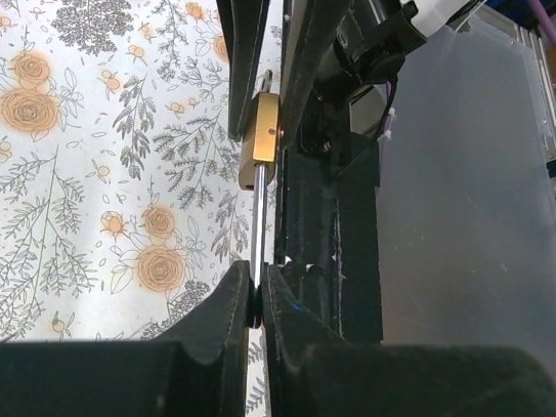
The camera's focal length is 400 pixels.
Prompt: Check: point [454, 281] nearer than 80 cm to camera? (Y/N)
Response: Y

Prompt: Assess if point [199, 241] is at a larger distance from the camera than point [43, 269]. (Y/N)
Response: Y

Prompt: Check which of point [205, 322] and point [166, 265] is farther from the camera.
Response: point [166, 265]

